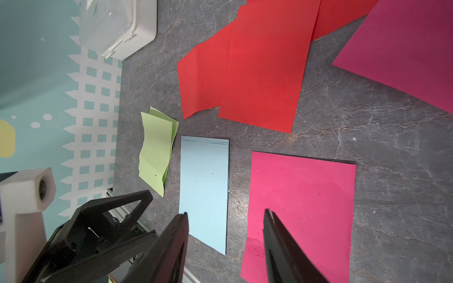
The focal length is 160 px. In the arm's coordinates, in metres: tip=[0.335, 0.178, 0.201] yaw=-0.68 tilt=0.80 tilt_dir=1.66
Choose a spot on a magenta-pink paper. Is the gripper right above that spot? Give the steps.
Magenta-pink paper: at (304, 188)
Where the gripper would land: (294, 180)
Gap right in the image ≈ 0.014 m
Gap up in the image ≈ -0.009 m
Image right, in the arm's axes = (cos(yaw), sin(yaw)) = (cos(-0.68), sin(-0.68)) = (0.778, -0.629)
Image up, in the arm's axes = (-sin(yaw), cos(yaw)) = (0.629, 0.778)
Move = gap right × image right + gap up × image up = 0.014 × (0.778, -0.629) + (-0.009) × (0.629, 0.778) = (0.005, -0.016) m
Target = tip + move = (0.335, 0.178) + (0.005, -0.016) = (0.340, 0.162) m
Length of the move = √(0.005² + (-0.016)²) = 0.017 m
Lined up (within 0.02 m)? 0.017 < 0.02, so yes
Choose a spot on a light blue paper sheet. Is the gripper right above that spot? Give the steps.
Light blue paper sheet: at (203, 191)
Where the gripper would land: (294, 180)
Gap right in the image ≈ -0.194 m
Gap up in the image ≈ -0.043 m
Image right, in the arm's axes = (cos(yaw), sin(yaw)) = (cos(-0.68), sin(-0.68)) = (0.778, -0.629)
Image up, in the arm's axes = (-sin(yaw), cos(yaw)) = (0.629, 0.778)
Move = gap right × image right + gap up × image up = -0.194 × (0.778, -0.629) + (-0.043) × (0.629, 0.778) = (-0.178, 0.089) m
Target = tip + move = (0.335, 0.178) + (-0.178, 0.089) = (0.157, 0.267) m
Length of the move = √((-0.178)² + 0.089²) = 0.199 m
Lined up (within 0.02 m)? 0.199 ≥ 0.02, so no
